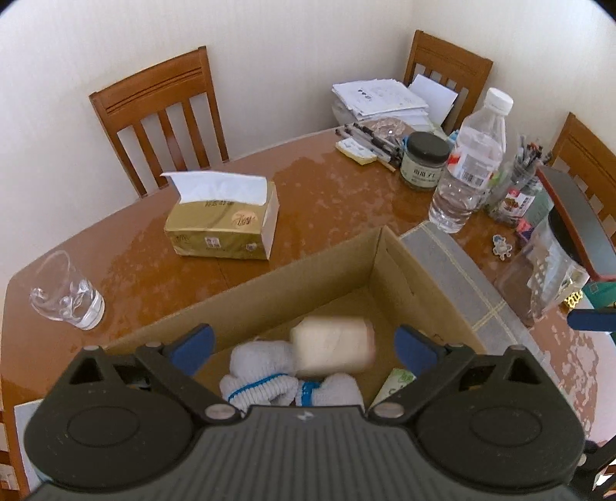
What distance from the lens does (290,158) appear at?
1.620ft

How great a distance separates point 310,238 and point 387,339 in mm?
170

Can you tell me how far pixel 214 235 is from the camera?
13.10 inches

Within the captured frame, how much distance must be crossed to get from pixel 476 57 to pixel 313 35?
0.603 meters

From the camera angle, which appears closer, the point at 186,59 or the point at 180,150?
the point at 186,59

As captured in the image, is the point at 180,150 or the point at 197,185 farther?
the point at 180,150

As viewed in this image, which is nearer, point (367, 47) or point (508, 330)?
point (508, 330)

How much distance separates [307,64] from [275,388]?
3.532ft

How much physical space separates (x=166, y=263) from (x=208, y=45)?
2.475 feet

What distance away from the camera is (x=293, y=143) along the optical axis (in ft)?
1.713

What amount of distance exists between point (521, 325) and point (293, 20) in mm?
1065

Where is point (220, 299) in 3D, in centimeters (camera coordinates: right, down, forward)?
(-6.8, 3.2, 22.2)

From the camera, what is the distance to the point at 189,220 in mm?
336

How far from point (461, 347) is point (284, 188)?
0.397m

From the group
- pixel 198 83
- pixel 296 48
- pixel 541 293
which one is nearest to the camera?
pixel 541 293

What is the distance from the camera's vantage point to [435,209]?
0.375m

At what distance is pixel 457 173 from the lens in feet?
1.001

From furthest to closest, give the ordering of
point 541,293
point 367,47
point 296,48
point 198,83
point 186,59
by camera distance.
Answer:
point 367,47 > point 296,48 > point 198,83 > point 186,59 > point 541,293

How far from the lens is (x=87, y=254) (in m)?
0.385

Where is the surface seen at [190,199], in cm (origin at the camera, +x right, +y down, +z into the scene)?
(-15.1, -7.8, 35.1)

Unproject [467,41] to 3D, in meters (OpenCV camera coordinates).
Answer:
(0.614, -0.822, 0.713)

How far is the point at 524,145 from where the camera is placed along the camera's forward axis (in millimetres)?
303

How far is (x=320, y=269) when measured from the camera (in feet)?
0.855
